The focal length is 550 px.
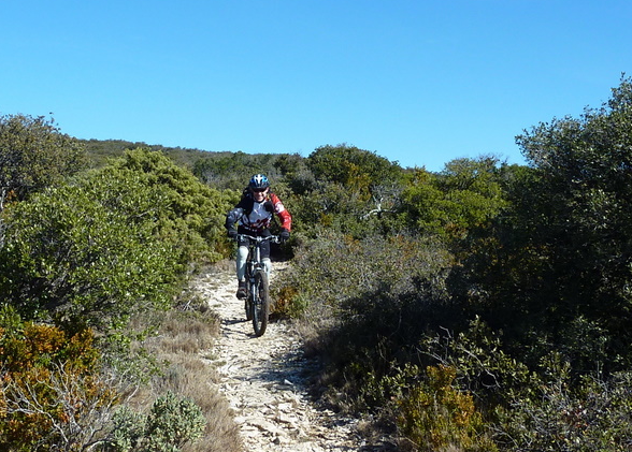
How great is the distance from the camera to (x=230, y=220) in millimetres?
8230

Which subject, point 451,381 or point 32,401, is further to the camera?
point 451,381

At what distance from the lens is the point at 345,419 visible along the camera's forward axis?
18.4 feet

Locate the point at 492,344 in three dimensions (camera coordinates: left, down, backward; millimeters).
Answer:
(-1713, 1146, -5353)

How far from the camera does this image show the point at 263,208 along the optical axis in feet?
28.2

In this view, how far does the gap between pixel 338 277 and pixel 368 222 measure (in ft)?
18.3

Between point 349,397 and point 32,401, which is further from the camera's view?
point 349,397

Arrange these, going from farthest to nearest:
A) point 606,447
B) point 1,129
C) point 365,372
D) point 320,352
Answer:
point 1,129 > point 320,352 > point 365,372 > point 606,447

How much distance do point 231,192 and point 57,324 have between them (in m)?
10.8

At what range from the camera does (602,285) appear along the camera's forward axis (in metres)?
5.10

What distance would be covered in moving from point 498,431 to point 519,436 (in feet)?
0.59

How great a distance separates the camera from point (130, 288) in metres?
4.96

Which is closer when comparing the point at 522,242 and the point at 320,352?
the point at 522,242

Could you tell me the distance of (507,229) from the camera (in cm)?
610

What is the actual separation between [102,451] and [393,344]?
140 inches

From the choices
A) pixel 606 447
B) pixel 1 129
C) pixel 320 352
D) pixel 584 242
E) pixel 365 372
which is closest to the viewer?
pixel 606 447

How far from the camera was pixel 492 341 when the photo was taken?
5.19 m

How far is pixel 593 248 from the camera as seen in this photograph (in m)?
4.88

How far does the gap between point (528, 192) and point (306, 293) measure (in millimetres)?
4884

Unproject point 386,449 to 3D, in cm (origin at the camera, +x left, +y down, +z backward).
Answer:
(-63, 199, -490)

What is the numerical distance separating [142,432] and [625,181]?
4440 mm

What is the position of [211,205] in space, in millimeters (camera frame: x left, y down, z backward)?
(2098, -408, -11058)

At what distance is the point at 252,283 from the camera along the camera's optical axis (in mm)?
8505
